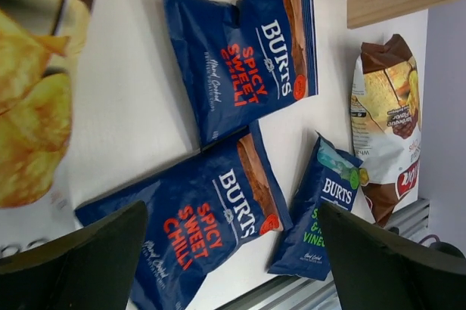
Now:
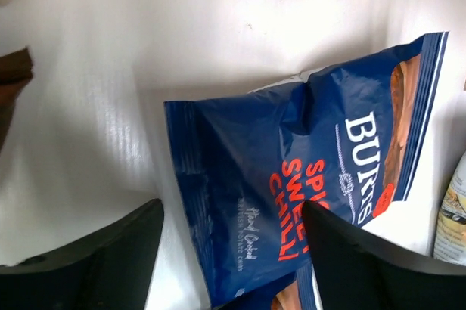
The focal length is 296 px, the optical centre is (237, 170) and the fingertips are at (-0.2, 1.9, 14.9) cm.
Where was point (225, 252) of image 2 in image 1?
[202, 97]
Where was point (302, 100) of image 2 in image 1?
[233, 13]
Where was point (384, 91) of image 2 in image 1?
[280, 6]
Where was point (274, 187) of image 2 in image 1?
[224, 56]
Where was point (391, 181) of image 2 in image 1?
[301, 72]
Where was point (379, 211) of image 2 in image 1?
[298, 94]
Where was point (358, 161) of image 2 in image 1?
[274, 50]
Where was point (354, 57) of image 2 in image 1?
out of view
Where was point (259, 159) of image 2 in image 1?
[213, 39]
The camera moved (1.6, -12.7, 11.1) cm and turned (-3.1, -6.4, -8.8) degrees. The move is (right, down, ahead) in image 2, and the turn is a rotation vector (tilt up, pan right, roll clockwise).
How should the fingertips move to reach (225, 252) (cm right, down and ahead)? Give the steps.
In image 1: (202, 97)
Lens distortion: small
Without the rotation = (202, 97) rotated by (3.1, 6.4, 8.8) degrees = (248, 78)
Shift in y = 78 − 252 = -174 px
Pixels from centre = 78 − 170 = -92 px
Depth = (focal length × move down − pixels from centre × move ahead) / shift = (296 × (-12.7) − (-92) × 11.1) / (-174) = (-3759.2 − (-1021.2)) / (-174) = -2738 / (-174) = 15.7 cm
Right of the camera = (x − centre x) × depth / focal length = (225 − 237) × 15.7 / 296 = -0.6 cm
Down from the camera = (y − centre y) × depth / focal length = (252 − 170) × 15.7 / 296 = 4.3 cm
Offset = (right, down, depth) − fingertips = (-0.6, 4.3, 15.7) − (-0.2, 1.9, 14.9) = (-0.4, 2.4, 0.8) cm
Between the fingers? no
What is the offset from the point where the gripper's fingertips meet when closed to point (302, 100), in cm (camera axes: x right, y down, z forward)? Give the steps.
In image 1: (233, 13)
Lens distortion: small
Without the rotation = (233, 13) rotated by (3.1, 6.4, 8.8) degrees = (293, -6)
Shift in y = -6 − 100 = -106 px
Pixels from centre = -6 − 170 = -176 px
Depth = (focal length × move down − pixels from centre × move ahead) / shift = (296 × (-12.7) − (-176) × 11.1) / (-106) = (-3759.2 − (-1953.6)) / (-106) = -1805.6 / (-106) = 17.0 cm
Right of the camera = (x − centre x) × depth / focal length = (302 − 237) × 17.0 / 296 = 3.7 cm
Down from the camera = (y − centre y) × depth / focal length = (100 − 170) × 17.0 / 296 = -4.0 cm
Offset = (right, down, depth) − fingertips = (3.7, -4.0, 17.0) − (-0.2, 1.9, 14.9) = (3.9, -5.9, 2.1) cm
Between the fingers? no
